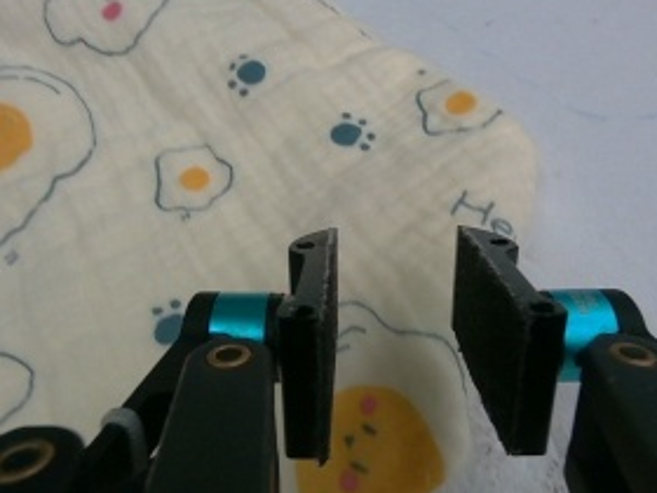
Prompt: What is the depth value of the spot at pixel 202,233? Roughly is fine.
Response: 16 centimeters

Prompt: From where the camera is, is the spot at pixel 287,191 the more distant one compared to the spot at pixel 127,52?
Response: no

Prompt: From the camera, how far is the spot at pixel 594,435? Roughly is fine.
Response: 6 centimeters

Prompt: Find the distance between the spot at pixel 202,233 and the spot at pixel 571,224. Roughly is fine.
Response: 11 centimeters

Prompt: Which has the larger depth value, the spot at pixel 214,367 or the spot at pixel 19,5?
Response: the spot at pixel 19,5

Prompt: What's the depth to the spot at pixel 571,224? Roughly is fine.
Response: 15 centimeters

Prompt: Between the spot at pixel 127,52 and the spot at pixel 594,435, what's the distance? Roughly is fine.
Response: 19 centimeters

